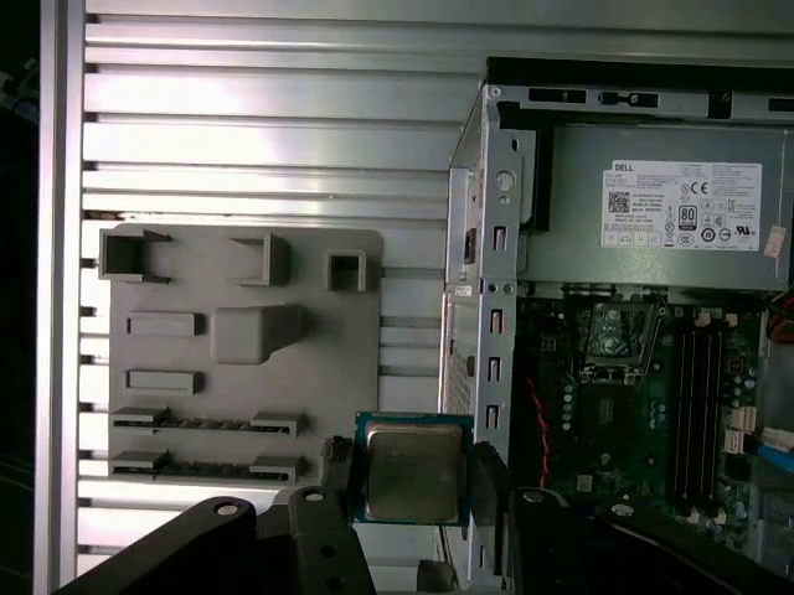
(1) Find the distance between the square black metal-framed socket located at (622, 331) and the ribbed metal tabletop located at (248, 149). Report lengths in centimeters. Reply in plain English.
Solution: The distance from the square black metal-framed socket located at (622, 331) to the ribbed metal tabletop located at (248, 149) is 33cm.
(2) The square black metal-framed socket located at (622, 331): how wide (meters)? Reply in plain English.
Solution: The square black metal-framed socket located at (622, 331) measures 0.05m across.
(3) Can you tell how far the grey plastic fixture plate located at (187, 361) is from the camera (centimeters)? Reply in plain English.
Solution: The grey plastic fixture plate located at (187, 361) sits 39cm from the camera.
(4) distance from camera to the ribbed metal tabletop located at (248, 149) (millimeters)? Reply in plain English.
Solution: In this image, the depth of the ribbed metal tabletop located at (248, 149) is roughly 398mm.
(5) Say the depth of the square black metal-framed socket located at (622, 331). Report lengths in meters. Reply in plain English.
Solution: The estimated depth of the square black metal-framed socket located at (622, 331) from the camera is 0.38m.
